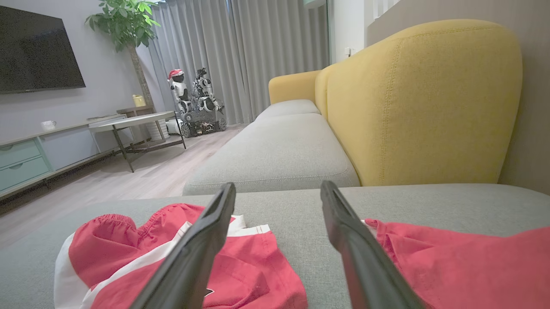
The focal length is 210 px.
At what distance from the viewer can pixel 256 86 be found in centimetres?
359.5

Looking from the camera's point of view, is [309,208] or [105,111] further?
[105,111]

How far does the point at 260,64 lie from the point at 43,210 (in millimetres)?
3196

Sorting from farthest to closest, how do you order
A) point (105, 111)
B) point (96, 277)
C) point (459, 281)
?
point (105, 111), point (96, 277), point (459, 281)

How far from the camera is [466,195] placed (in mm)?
359

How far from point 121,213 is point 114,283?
0.30 metres

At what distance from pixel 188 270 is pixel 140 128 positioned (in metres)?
3.78

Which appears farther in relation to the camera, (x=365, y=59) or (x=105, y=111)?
(x=105, y=111)

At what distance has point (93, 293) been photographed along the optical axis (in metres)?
0.21

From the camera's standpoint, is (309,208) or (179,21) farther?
(179,21)

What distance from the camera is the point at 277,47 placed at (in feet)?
10.93

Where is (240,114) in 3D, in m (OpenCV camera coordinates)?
(-0.625, -1.029, 3.805)

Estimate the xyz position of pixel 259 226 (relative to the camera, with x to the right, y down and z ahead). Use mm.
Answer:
(-23, 80, 308)

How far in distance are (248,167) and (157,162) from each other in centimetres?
187.5

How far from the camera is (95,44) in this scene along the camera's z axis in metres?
2.54

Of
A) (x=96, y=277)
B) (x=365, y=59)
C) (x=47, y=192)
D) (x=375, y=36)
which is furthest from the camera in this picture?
(x=47, y=192)

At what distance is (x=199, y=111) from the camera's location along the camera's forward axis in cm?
332.1

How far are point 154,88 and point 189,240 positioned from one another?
167.02 inches

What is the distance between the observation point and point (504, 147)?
0.45 metres

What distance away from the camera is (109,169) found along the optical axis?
2.20m

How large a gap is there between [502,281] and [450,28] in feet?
1.59

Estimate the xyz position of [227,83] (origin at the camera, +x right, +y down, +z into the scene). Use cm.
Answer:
(-82.9, -151.5, 360.9)

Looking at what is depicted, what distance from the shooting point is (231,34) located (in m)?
3.32
